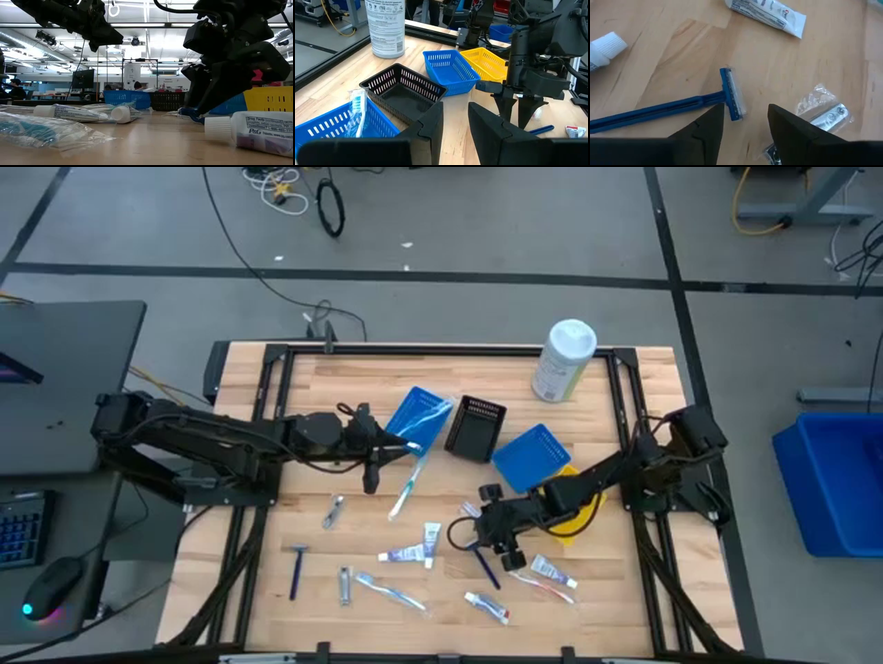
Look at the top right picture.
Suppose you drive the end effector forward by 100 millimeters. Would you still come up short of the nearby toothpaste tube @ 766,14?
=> no
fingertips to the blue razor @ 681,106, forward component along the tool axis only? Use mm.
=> 10 millimeters from the fingertips.
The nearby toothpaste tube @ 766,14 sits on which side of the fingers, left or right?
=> That's right.
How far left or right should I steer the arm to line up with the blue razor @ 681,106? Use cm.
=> I'd say 5.4 centimeters to the left.
